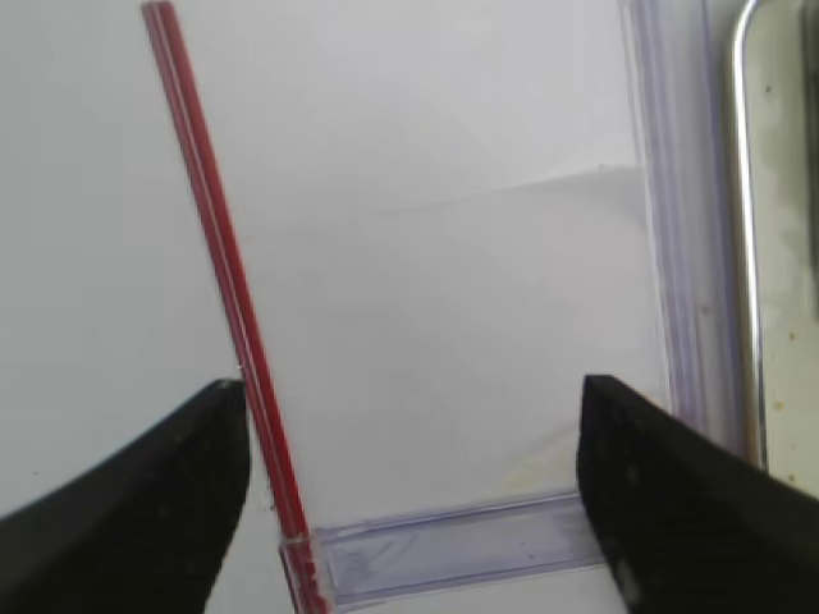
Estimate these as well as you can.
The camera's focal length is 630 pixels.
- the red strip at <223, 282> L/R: left
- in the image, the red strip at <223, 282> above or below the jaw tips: above
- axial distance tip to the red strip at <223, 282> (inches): 4.7
